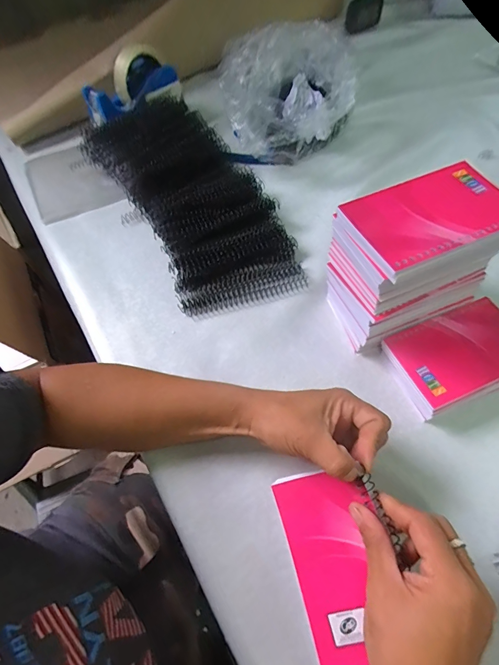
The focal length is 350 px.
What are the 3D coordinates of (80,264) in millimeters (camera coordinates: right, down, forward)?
(-219, -88, 452)

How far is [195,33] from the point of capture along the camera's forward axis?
62.2 cm

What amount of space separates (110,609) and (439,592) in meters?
0.234

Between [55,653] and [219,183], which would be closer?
[55,653]

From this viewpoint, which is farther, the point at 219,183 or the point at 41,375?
the point at 219,183

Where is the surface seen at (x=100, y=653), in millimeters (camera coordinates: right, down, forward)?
(-100, 216, 235)

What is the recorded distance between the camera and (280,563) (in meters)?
0.285

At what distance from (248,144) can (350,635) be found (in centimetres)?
55.1

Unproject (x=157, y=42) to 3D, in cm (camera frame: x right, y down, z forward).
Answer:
(-15.0, -47.4, 57.1)

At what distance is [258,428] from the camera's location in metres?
0.288

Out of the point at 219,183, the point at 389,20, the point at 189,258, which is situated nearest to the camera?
the point at 189,258

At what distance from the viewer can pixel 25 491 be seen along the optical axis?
84.3 cm

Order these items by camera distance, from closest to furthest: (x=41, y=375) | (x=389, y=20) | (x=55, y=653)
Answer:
1. (x=55, y=653)
2. (x=41, y=375)
3. (x=389, y=20)

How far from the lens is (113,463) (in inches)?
19.09

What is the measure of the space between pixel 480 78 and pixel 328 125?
1.344 feet

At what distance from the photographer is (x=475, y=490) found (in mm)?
311

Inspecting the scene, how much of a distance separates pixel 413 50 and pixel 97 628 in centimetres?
106.1

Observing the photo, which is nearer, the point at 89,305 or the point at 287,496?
the point at 287,496

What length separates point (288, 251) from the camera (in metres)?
0.448

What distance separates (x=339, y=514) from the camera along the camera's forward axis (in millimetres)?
270

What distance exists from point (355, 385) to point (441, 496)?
12.1cm

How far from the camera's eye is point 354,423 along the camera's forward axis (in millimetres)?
279

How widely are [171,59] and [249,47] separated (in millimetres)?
180
